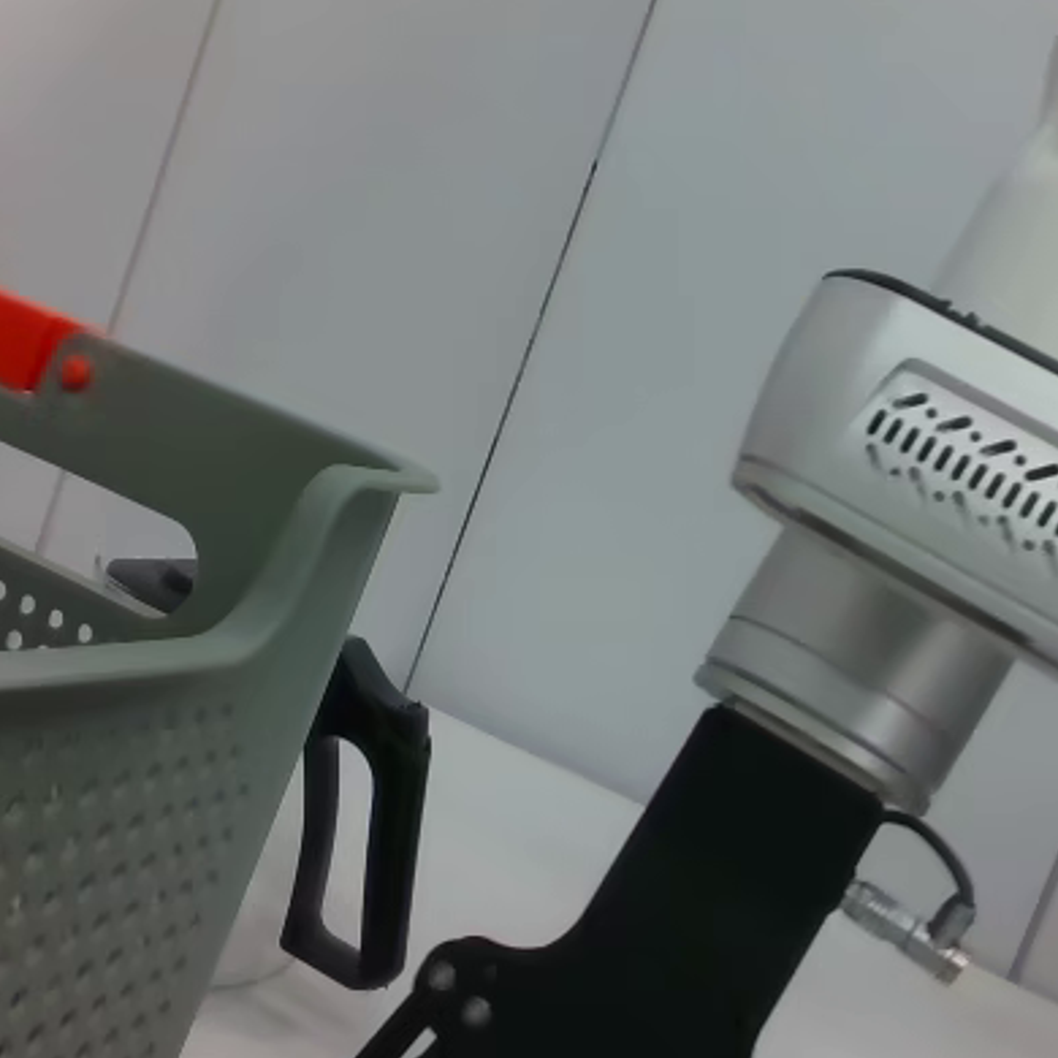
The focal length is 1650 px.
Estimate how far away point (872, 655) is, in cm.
36.3
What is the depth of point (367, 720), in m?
0.516
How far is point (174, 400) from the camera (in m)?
0.429
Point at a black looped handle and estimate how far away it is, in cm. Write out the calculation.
Pixel: (362, 714)
Edges: (339, 984), (378, 666)
Size in the image = √((378 − 339)² + (984 − 666)²) = 320 px
Real size ≈ 10.2 cm
Distance = focal length × real size ÷ size in the image = 1650 × 10.2 ÷ 320 = 52.6 cm
